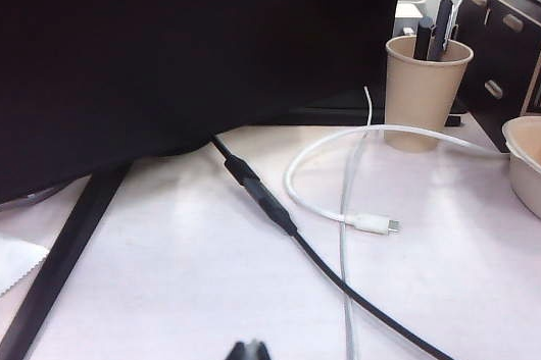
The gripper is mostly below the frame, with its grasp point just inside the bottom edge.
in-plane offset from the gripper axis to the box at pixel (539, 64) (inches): right by 8.3, down by 1.2
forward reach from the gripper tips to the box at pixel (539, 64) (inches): 12.8
